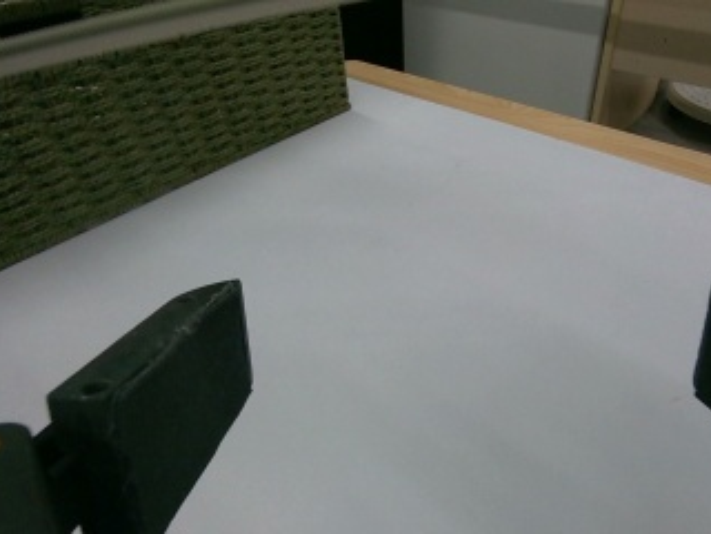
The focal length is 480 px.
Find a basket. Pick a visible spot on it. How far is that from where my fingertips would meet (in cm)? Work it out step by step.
Where the fingertips would meet: pixel (466, 294), depth ≈ 11.2 cm
Basket: pixel (101, 130), depth ≈ 35.7 cm
Forward = object depth - fingertip depth = 35.7 - 11.2 = 24.5 cm
Right of the fingertips ≈ -25.3 cm
Down from the fingertips ≈ -10.8 cm
Distance = sqrt(forward^2 + right^2 + down^2) = sqrt(24.5^2 + (-25.3)^2 + (-10.8)^2) = 36.8 cm
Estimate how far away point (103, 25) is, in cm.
35.1
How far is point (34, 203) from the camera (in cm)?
34.3
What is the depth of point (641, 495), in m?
0.209
